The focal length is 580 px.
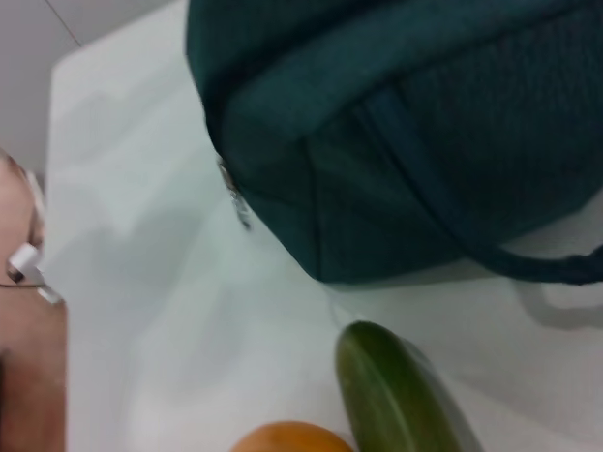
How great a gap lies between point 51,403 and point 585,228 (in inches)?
46.26

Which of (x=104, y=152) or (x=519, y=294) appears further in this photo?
(x=104, y=152)

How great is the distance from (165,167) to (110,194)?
52mm

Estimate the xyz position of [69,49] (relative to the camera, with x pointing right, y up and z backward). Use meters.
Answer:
(-0.572, 0.435, -1.465)

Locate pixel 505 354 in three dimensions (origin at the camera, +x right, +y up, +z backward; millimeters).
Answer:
(104, -66, -300)

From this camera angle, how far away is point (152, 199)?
1.566 ft

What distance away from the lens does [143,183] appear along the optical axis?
49.5cm

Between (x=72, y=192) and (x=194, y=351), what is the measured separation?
0.761ft

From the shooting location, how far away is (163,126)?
1.774 ft

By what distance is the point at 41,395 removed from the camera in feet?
4.078

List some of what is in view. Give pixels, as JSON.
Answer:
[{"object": "bag", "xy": [425, 129]}]

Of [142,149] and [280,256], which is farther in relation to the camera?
[142,149]

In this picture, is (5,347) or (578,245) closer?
(578,245)

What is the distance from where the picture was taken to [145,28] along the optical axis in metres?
0.678

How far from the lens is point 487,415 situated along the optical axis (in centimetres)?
28.4

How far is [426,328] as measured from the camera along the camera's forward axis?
324 millimetres

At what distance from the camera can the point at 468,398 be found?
292 millimetres

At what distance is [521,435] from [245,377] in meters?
0.152
